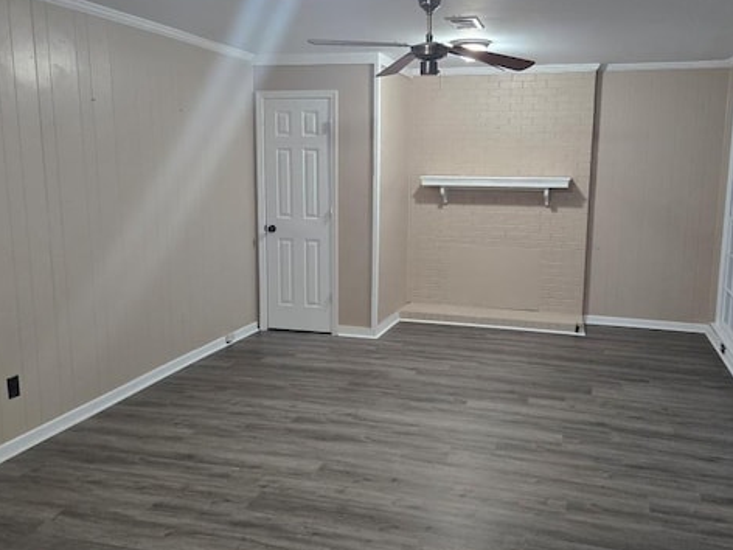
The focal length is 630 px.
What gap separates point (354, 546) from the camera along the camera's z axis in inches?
108

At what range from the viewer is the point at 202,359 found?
518 centimetres

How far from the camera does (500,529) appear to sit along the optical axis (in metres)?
2.83

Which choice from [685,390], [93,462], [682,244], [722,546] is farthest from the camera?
[682,244]

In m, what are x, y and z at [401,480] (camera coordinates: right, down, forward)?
(0.18, 1.04, 3.26)

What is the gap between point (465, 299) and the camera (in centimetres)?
653

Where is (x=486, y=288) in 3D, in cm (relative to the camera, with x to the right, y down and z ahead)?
(124, 13, 645)

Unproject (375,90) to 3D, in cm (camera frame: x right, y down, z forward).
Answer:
(8, -160, 544)

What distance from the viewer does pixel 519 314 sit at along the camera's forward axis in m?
6.23

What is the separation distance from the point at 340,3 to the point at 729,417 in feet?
11.5

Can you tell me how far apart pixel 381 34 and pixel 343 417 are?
269 centimetres

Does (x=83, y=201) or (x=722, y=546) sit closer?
(x=722, y=546)

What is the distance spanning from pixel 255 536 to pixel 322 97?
3860mm

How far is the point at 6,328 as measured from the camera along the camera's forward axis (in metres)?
3.48

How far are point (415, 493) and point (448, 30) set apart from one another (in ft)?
9.67

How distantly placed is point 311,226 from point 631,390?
9.92 feet

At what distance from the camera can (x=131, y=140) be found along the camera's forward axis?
14.0 ft

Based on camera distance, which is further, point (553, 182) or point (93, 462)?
point (553, 182)

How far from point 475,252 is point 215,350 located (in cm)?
272

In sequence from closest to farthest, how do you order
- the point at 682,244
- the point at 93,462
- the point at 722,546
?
the point at 722,546 → the point at 93,462 → the point at 682,244

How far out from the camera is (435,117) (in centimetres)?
633

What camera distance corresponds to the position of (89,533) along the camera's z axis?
2854 millimetres

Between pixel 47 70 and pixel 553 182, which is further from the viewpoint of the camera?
pixel 553 182
